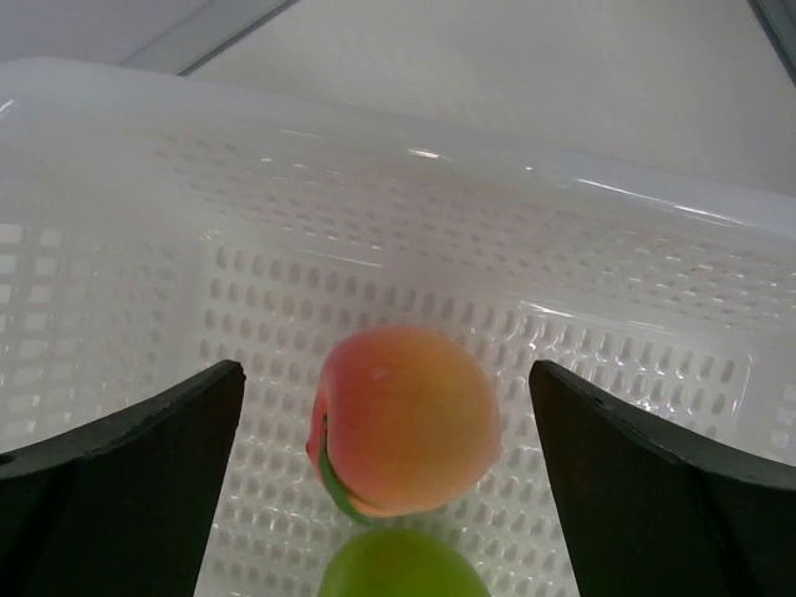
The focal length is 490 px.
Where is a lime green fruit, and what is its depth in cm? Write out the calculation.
Location: (386, 562)
Edge pixels: (331, 562), (468, 562)
Apparent size = 468 - 331 = 137 px
Real size ≈ 6.0 cm
Depth = focal length · real size / apparent size = 490 · 6.0 / 137 = 21.5 cm
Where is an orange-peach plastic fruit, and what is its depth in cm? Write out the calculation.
Location: (404, 411)
Edge pixels: (383, 327), (417, 512)
Apparent size = √((417 - 383)² + (512 - 327)²) = 188 px
Real size ≈ 6.9 cm
Depth = focal length · real size / apparent size = 490 · 6.9 / 188 = 18.0 cm
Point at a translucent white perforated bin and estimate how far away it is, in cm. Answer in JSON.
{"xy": [189, 223], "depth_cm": 22.2}
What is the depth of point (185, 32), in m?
0.24
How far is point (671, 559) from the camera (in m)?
0.08
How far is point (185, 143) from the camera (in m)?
0.15
